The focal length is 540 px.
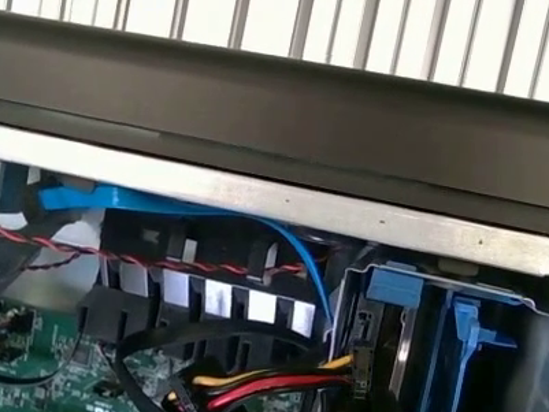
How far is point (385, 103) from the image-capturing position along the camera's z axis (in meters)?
0.154

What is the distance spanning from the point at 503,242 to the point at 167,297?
158 millimetres

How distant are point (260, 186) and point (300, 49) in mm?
204

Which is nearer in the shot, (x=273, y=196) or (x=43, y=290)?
(x=273, y=196)

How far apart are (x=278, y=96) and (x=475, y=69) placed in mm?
201

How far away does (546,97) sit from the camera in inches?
12.10

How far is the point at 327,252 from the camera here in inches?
8.73

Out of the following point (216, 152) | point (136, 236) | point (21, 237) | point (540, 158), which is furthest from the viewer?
point (136, 236)

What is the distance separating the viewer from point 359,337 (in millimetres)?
173

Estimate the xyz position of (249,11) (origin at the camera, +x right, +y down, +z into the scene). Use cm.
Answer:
(-1.5, -12.1, 35.1)

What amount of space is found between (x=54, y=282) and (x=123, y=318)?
0.129 m

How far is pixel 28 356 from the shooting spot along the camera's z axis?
0.358m

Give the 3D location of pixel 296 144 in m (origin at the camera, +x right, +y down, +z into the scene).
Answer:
(0.007, -0.018, 0.159)

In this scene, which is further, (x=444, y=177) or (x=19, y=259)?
(x=19, y=259)

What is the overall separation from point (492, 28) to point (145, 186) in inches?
9.47

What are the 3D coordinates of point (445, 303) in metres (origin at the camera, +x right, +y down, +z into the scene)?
(0.064, 0.036, 0.194)

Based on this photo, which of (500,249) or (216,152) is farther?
(216,152)

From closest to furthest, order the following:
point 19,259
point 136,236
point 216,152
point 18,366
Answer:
point 216,152
point 19,259
point 136,236
point 18,366

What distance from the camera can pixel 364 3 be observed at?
0.334 metres

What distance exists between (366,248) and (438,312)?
0.124 feet

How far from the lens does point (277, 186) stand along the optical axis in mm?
161

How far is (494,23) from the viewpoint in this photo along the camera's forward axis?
0.315 metres

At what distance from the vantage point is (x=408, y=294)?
161 mm
